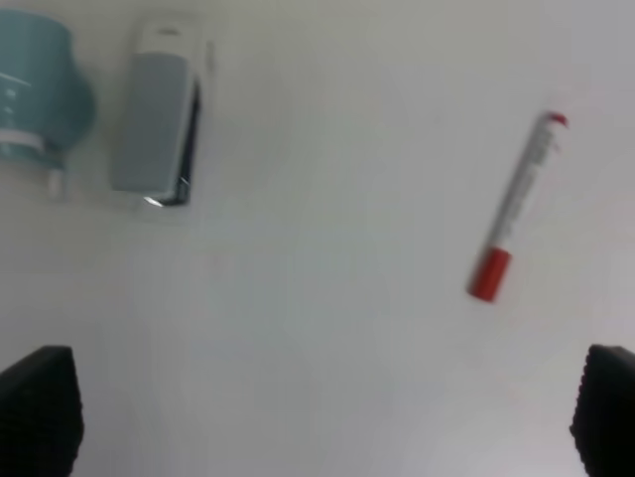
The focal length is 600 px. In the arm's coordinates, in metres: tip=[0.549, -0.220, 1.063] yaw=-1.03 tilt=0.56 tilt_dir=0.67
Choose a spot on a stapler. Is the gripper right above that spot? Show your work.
Stapler: at (160, 123)
Spot straight below the gripper: (341, 350)
Gap right in the image ≈ -0.107 m
Gap up in the image ≈ 0.137 m
Image right, in the arm's axes = (cos(yaw), sin(yaw)) = (cos(-1.03), sin(-1.03)) = (0.515, -0.857)
Image up, in the arm's axes = (-sin(yaw), cos(yaw)) = (0.857, 0.515)
Move = gap right * image right + gap up * image up = -0.107 * (0.515, -0.857) + 0.137 * (0.857, 0.515) = (0.062, 0.162) m
Target = tip + move = (0.549, -0.220) + (0.062, 0.162) = (0.611, -0.058) m
Distance to move = sqrt(0.062^2 + 0.162^2) = 0.173 m
Lined up (within 0.02 m)? 0.173 >= 0.02, so no
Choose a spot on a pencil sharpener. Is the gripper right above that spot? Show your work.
Pencil sharpener: at (35, 99)
Spot straight below the gripper: (341, 350)
Gap right in the image ≈ -0.180 m
Gap up in the image ≈ 0.150 m
Image right, in the arm's axes = (cos(yaw), sin(yaw)) = (cos(-1.03), sin(-1.03)) = (0.515, -0.857)
Image up, in the arm's axes = (-sin(yaw), cos(yaw)) = (0.857, 0.515)
Move = gap right * image right + gap up * image up = -0.180 * (0.515, -0.857) + 0.150 * (0.857, 0.515) = (0.036, 0.232) m
Target = tip + move = (0.549, -0.220) + (0.036, 0.232) = (0.585, 0.012) m
Distance to move = sqrt(0.036^2 + 0.232^2) = 0.235 m
Lined up (within 0.02 m)? 0.235 >= 0.02, so no
